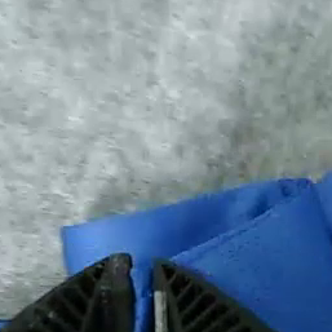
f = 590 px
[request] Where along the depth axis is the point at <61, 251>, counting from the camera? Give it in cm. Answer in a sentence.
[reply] That's 15.5 cm.
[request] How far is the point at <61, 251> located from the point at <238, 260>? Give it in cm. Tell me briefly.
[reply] Straight line: 5.2 cm.
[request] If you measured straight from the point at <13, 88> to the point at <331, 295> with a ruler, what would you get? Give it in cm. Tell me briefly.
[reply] Estimated: 9.1 cm.
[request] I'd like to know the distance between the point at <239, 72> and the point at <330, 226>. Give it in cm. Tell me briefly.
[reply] Around 4.5 cm.
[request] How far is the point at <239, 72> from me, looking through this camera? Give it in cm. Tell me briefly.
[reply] 14.2 cm.
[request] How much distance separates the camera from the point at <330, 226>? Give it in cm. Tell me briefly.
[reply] Around 14.8 cm.
